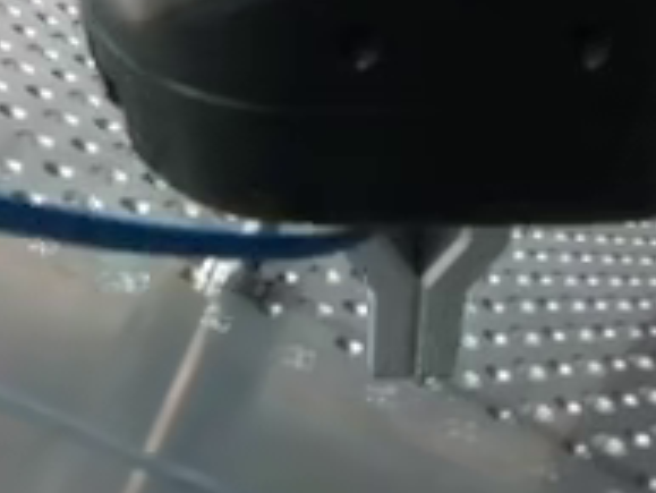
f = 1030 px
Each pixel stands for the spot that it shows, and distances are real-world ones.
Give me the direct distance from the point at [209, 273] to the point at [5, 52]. Roughly 10.8 centimetres
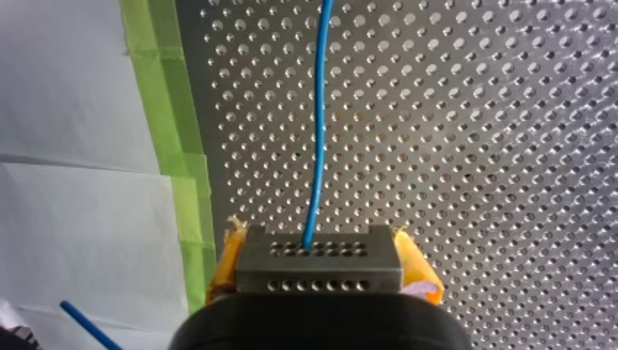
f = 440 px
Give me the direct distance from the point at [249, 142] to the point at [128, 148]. Roughly 12.7 centimetres
